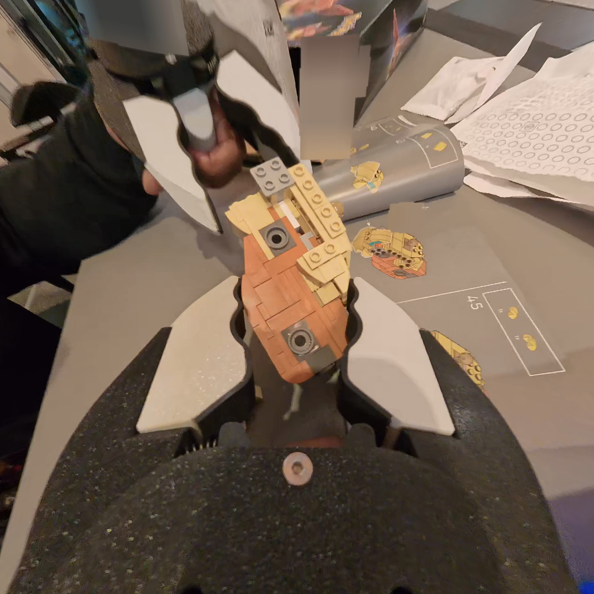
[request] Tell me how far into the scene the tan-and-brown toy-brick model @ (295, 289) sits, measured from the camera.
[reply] about 11.6 centimetres
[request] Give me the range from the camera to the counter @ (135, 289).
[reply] about 25.8 centimetres
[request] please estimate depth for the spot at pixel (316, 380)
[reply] about 16.8 centimetres
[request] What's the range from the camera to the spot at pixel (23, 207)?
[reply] about 25.5 centimetres
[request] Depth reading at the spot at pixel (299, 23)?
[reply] about 30.9 centimetres
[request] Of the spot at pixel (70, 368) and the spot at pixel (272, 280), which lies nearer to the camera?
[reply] the spot at pixel (272, 280)
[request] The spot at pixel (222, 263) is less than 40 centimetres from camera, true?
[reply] yep
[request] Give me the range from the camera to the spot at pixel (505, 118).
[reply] about 21.8 centimetres
